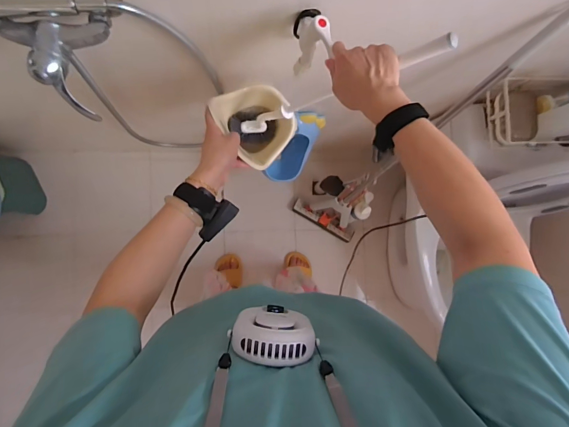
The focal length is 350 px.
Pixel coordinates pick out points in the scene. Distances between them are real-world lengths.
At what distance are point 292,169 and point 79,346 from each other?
0.870m

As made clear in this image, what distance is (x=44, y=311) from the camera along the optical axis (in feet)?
4.191

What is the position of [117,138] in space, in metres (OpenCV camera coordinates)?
(-0.619, -0.278, 1.285)

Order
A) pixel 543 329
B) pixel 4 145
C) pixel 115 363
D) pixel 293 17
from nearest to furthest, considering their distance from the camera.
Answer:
pixel 543 329 < pixel 115 363 < pixel 293 17 < pixel 4 145

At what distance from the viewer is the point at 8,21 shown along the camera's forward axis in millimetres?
480

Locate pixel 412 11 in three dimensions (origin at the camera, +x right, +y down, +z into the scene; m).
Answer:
(0.281, -0.444, 0.788)

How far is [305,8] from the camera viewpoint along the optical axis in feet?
1.768

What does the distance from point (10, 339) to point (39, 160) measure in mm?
655

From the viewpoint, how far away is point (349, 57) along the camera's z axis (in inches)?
18.78

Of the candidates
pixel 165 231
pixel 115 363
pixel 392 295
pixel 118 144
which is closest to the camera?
pixel 115 363

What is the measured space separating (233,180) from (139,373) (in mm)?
1103

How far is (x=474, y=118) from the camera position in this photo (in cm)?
90.7

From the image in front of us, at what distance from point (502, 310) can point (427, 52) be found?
321 mm

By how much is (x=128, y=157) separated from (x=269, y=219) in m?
0.588

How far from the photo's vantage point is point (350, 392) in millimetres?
284

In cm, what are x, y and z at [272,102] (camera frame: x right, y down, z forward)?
(-2.5, -22.5, 71.4)

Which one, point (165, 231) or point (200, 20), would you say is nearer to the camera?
point (165, 231)

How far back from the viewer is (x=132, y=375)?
0.308 m

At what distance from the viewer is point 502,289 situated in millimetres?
296

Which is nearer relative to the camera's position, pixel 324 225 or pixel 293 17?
pixel 293 17

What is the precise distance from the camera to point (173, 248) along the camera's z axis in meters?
0.470

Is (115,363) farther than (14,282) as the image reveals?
No

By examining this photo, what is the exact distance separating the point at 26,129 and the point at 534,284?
1.392 metres
